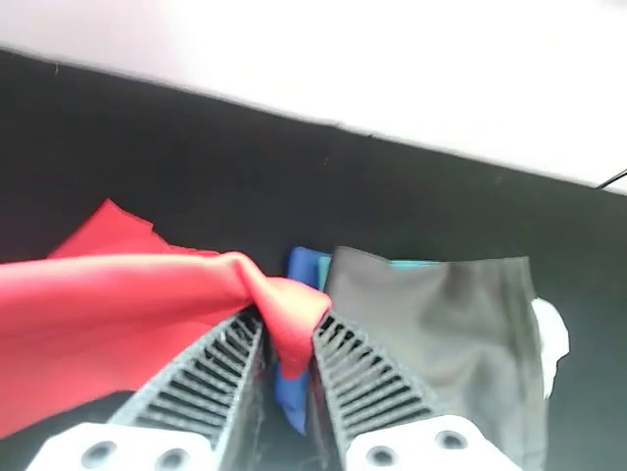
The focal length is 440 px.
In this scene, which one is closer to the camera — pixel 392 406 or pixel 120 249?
pixel 392 406

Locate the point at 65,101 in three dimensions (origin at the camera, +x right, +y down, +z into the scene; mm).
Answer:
(-234, -122, 432)

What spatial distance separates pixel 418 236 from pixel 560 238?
164 mm

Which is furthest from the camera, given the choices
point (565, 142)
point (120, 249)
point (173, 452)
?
point (565, 142)

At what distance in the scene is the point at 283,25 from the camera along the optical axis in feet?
1.295

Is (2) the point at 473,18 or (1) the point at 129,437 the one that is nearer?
(1) the point at 129,437

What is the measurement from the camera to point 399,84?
0.445m

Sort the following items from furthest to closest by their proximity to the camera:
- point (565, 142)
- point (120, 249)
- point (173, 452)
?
point (565, 142)
point (120, 249)
point (173, 452)

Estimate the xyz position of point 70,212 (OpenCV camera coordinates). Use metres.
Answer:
(-0.202, -0.014, 0.379)

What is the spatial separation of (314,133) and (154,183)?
0.572ft

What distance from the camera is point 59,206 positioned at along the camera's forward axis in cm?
38.0

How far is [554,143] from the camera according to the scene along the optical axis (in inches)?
19.53

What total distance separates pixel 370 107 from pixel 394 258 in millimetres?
164

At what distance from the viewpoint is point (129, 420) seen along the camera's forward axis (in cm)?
8.2

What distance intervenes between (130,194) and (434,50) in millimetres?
304

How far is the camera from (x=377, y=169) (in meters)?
0.473

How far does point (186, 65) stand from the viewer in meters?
0.436

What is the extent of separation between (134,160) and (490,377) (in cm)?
36.5

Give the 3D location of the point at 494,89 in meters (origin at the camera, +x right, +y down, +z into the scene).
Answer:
(0.183, -0.137, 0.441)

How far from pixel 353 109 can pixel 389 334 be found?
247 millimetres

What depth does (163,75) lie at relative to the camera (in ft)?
1.467

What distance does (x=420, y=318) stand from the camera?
365 mm
